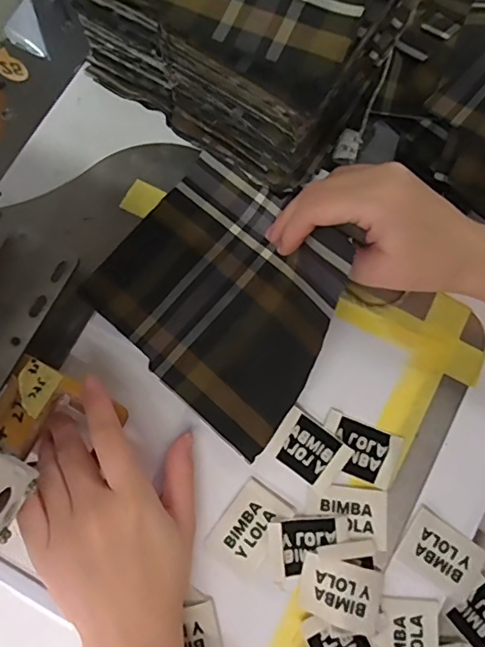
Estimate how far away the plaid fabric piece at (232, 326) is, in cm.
31.4
